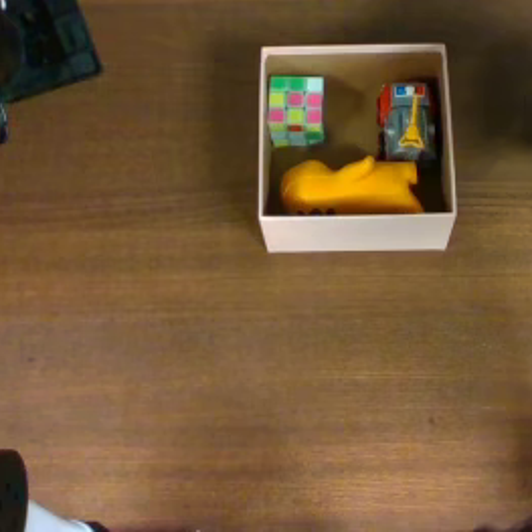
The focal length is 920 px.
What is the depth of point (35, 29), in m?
0.621
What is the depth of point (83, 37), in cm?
64.8
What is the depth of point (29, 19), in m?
0.620
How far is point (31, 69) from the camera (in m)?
0.620
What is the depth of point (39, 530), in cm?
58.6
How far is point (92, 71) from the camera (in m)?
0.649
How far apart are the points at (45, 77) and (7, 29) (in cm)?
10.6
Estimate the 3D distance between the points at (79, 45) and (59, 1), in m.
0.035
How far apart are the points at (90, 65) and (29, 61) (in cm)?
4.4
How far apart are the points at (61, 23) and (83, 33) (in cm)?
1.6
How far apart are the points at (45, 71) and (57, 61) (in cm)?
1.1
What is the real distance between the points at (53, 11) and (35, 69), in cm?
5.3
